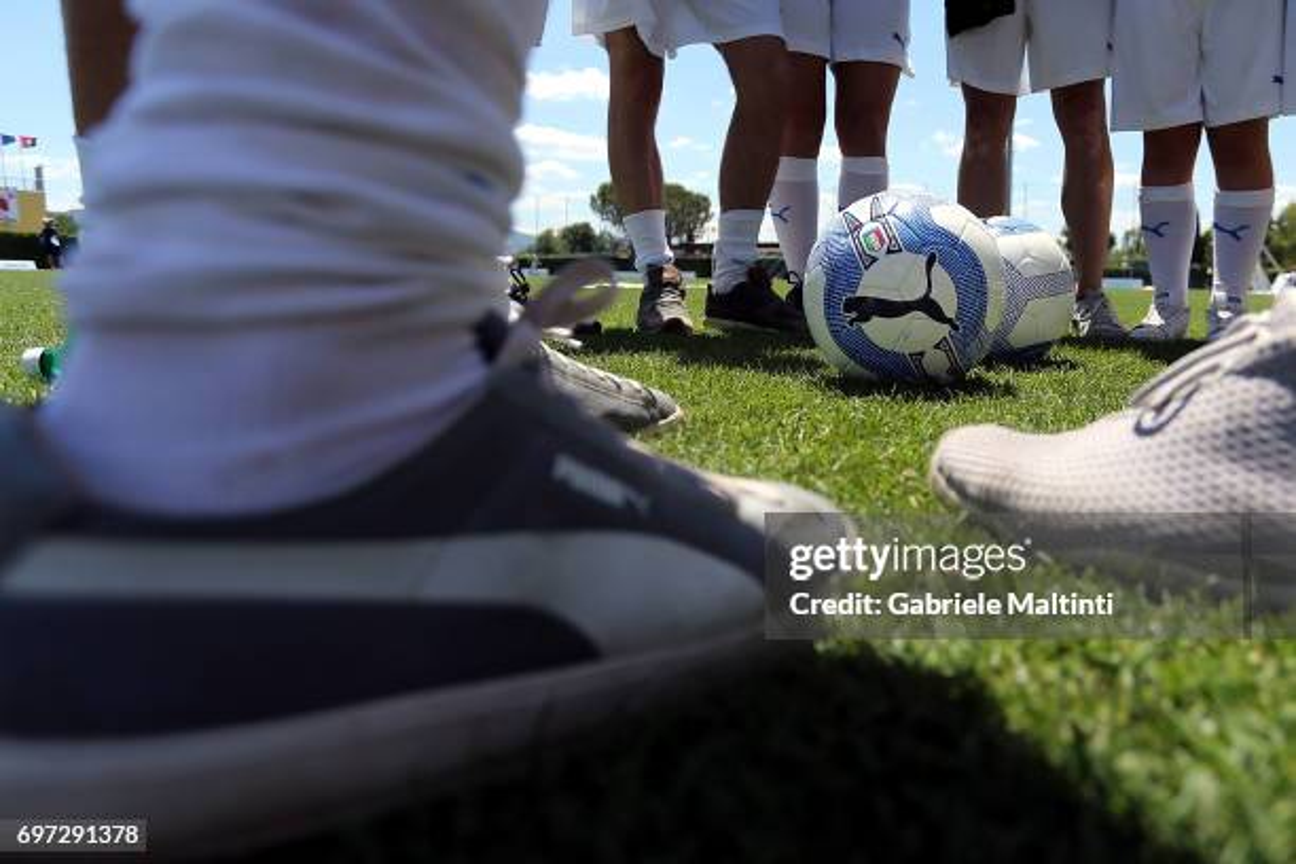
The range from the camera to the white sock at column 1170, row 240 is two hundred seventy-three centimetres.
In camera coordinates, the shoelace at column 558, row 308 has a depth of one hundred six centimetres.
The range from the camera to the soccer ball at column 905, row 289 is one hundred eighty-four centimetres.
The gray sneaker at column 608, row 394 is at a depth of one hundred forty-nine centimetres.
The distance between the lens and the spot at pixel column 1244, row 566 is one hundred twelve centimetres.
Of the spot at pixel column 1053, row 7 and the spot at pixel column 1123, row 543, the camera is farther from the spot at pixel column 1053, row 7.
From where the picture was taken, the spot at pixel column 162, row 333 is about ninety-six centimetres away.
Taking depth into account, the gray sneaker at column 608, row 394 and the shoelace at column 558, row 308 are forty-four centimetres apart.
